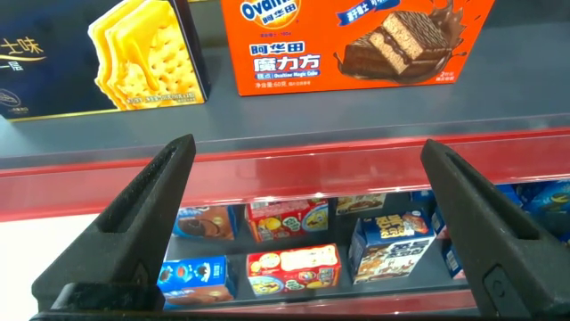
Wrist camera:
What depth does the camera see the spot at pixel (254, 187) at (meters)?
0.199
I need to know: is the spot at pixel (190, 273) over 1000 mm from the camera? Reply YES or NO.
NO
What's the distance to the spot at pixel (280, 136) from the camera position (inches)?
7.8
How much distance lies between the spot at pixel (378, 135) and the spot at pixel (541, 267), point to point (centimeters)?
13.4
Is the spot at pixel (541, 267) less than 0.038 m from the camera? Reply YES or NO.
NO
